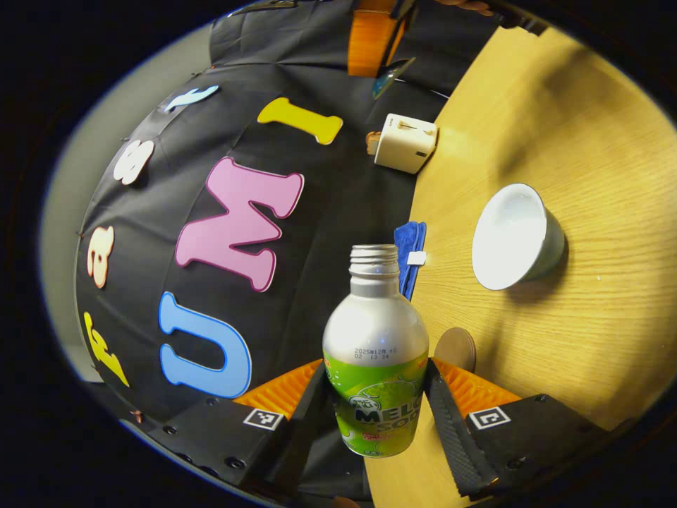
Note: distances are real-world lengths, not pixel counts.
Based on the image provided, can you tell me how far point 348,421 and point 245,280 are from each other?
18.81 inches

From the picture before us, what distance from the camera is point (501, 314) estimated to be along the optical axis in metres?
0.167

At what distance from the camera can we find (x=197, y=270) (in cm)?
49.2

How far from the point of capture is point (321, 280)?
0.558 metres

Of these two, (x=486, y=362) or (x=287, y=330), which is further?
(x=287, y=330)

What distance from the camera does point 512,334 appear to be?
143 millimetres

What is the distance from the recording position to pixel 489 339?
0.561 ft

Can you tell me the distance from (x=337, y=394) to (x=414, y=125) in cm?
68.2

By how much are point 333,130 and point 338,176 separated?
0.710ft

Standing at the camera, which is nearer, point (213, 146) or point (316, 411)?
point (316, 411)

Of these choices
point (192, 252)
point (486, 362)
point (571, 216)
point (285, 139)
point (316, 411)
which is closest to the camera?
point (316, 411)

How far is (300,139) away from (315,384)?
721 mm

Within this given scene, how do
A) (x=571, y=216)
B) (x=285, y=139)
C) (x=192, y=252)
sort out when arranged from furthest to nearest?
(x=285, y=139) → (x=192, y=252) → (x=571, y=216)

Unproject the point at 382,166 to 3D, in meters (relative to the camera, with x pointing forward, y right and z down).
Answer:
(0.668, 0.129, -0.318)

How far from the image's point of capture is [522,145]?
0.170 meters

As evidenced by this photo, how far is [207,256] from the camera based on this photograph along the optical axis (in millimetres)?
504

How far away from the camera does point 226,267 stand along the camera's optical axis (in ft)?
1.674

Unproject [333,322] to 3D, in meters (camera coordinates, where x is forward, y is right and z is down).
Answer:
(0.102, -0.003, 0.036)

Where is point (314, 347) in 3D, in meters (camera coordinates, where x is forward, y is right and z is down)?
(0.521, -0.069, 0.259)

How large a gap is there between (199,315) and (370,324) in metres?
0.542

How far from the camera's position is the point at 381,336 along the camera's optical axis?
8.7cm

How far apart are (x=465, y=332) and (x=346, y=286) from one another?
14.82 inches

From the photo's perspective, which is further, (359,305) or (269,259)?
(269,259)
